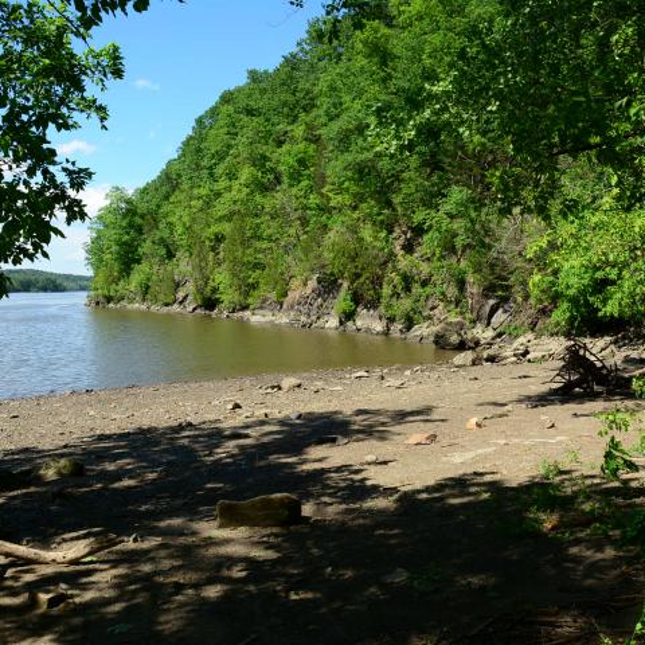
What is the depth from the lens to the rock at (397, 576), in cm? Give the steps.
Edges: (385, 583), (407, 570)
Actual size across the view ≈ 20.0 cm
Size in pixels = √((407 - 385)² + (583 - 570)²) = 26 px
Focal length ≈ 650 px
Distance = focal length · actual size / size in pixels = 650 · 20.0 / 26 = 500.0 cm
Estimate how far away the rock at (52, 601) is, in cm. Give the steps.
Edges: (29, 599), (70, 598)
Actual size across the view ≈ 33.1 cm
Size in pixels = √((70 - 29)² + (599 - 598)²) = 41 px
Distance = focal length · actual size / size in pixels = 650 · 33.1 / 41 = 524.8 cm
